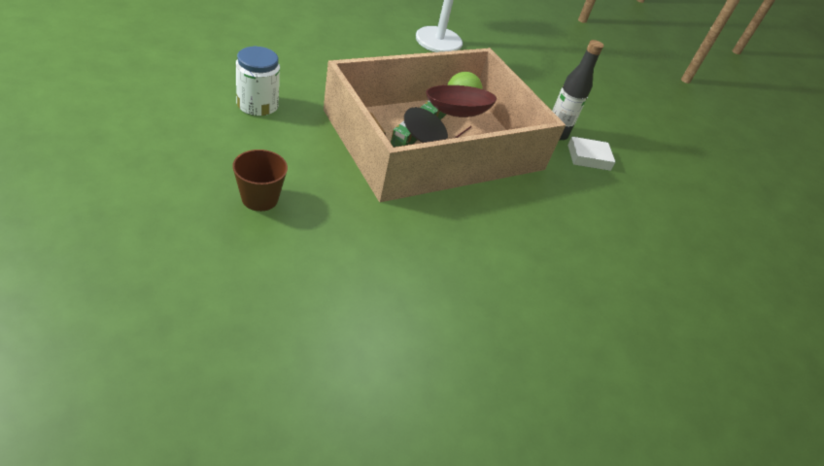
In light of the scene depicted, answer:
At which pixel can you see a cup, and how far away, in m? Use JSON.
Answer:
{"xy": [259, 172], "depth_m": 1.053}

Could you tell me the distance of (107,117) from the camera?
1125mm

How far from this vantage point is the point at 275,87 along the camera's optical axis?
1.190 meters

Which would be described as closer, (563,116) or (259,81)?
(259,81)

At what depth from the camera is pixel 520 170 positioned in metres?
1.240

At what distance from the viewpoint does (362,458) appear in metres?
0.764

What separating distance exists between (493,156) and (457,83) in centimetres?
20.8

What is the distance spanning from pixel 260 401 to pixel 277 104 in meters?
0.668

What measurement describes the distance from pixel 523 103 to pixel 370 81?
33.5cm

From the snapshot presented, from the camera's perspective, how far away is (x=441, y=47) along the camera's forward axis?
1547mm

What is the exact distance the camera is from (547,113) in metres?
1.220

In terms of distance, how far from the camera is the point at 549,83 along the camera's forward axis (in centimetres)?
155.4

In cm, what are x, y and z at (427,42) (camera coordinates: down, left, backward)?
(-50.4, -4.0, -155.0)

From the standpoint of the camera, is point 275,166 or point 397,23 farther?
point 397,23

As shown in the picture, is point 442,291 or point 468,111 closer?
point 442,291

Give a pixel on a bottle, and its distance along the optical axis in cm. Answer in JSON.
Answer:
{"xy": [577, 88], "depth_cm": 127.7}

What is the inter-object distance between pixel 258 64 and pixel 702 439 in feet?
3.296

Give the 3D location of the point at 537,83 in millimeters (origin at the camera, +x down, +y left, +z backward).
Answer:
(-390, -329, -1538)

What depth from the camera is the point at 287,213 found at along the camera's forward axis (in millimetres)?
1042
